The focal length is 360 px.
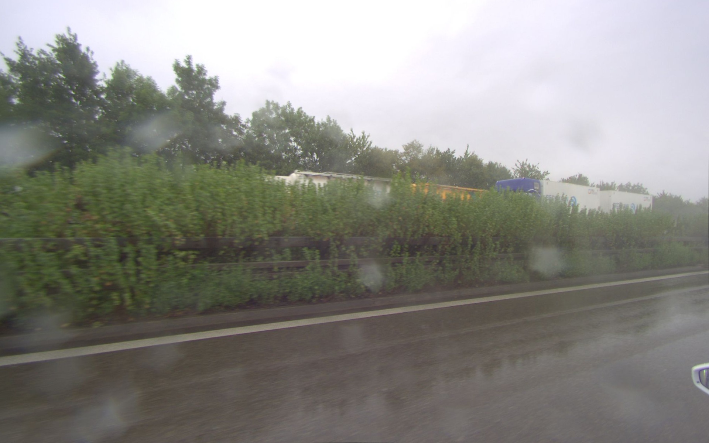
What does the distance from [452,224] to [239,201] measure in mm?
4837

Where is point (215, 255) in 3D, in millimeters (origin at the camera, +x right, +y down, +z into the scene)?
(-2344, 499, 6026)

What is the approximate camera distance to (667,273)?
38.9ft

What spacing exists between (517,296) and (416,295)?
11.5 feet

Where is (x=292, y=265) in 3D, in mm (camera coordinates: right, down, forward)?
(-1183, 726, 6623)

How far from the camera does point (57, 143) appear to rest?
2238cm

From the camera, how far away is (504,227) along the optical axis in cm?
948

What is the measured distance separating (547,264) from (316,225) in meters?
6.93

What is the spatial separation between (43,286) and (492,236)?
910 centimetres

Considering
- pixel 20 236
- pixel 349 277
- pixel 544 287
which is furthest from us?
pixel 544 287

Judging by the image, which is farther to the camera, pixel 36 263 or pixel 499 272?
pixel 499 272

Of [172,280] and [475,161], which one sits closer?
[172,280]

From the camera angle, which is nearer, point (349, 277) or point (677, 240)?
point (349, 277)

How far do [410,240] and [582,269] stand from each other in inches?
253

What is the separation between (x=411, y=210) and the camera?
783 centimetres

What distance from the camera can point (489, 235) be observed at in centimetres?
924

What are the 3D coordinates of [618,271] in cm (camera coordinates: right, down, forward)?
(860, 149, 1196)

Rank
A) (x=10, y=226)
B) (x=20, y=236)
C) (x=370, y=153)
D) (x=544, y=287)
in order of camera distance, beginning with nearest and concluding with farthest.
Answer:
(x=20, y=236)
(x=10, y=226)
(x=544, y=287)
(x=370, y=153)

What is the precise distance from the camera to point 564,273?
34.7 ft

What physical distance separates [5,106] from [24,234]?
28200mm

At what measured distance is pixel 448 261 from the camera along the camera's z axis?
8.46 metres

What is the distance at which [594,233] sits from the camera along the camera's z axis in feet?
38.7

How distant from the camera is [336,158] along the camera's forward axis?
1189 inches
